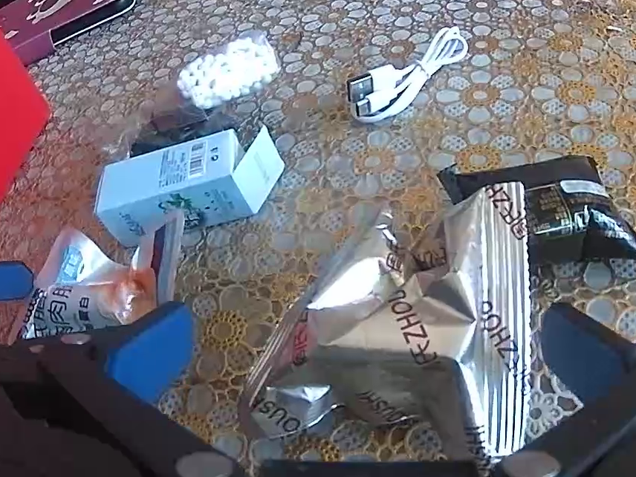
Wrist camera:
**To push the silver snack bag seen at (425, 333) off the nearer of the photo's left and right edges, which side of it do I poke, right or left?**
left

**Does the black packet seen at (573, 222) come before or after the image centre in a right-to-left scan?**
before

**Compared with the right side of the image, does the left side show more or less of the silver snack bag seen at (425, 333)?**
less

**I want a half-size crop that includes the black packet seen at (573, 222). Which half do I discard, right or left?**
left

